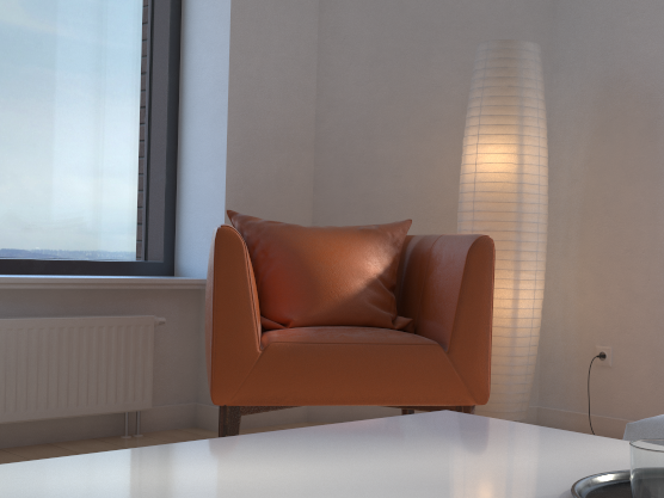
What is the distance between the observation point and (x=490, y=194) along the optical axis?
13.0 ft

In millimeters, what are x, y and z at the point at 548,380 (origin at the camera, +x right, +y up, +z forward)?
(918, -557, 4419)

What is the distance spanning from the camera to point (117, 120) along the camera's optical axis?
4428 mm

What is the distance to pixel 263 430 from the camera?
4.25m

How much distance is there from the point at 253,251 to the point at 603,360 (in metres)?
1.54

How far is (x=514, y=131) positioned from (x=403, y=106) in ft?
2.24

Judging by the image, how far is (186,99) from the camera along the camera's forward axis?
4.43 m

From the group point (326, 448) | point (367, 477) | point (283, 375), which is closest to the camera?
point (367, 477)

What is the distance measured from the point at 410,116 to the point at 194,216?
1.00 m

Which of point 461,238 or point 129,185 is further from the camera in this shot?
point 129,185

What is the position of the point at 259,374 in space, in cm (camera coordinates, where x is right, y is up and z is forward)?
(-21, -37, 316)

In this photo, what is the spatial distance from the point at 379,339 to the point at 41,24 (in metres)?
1.94

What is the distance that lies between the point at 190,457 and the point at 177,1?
334 centimetres

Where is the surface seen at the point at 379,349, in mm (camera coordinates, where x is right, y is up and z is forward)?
(145, -308, 3236)

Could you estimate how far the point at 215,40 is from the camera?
4.29m

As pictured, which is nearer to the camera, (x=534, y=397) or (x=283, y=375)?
(x=283, y=375)

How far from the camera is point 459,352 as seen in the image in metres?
3.27

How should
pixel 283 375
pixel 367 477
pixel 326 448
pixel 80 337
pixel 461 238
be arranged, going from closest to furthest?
pixel 367 477 → pixel 326 448 → pixel 283 375 → pixel 461 238 → pixel 80 337

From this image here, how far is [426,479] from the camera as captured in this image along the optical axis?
4.26 ft

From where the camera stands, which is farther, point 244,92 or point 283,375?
point 244,92

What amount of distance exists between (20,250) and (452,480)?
125 inches

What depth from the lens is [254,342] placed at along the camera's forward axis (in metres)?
3.17

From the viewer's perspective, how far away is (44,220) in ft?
13.9
